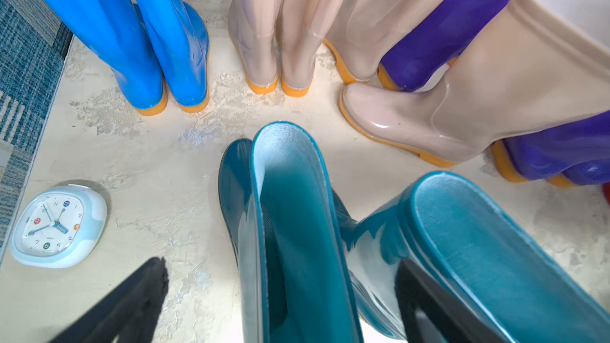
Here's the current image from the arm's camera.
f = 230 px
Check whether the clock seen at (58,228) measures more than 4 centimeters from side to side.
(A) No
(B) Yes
(B)
